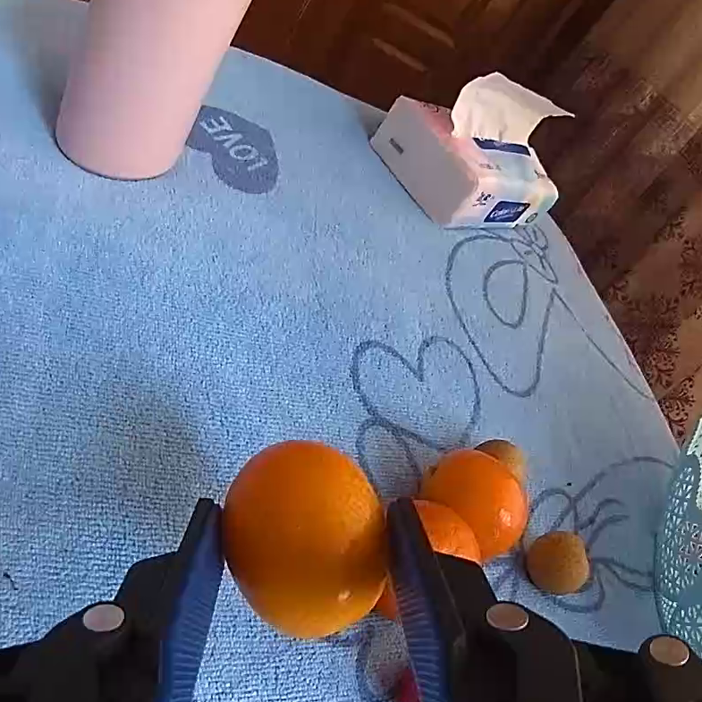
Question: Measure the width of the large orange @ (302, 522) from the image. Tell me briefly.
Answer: Maybe 34 mm.

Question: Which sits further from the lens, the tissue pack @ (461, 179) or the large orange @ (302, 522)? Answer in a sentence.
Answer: The tissue pack, it's more distant.

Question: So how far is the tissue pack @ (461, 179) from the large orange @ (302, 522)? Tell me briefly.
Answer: ~282 mm

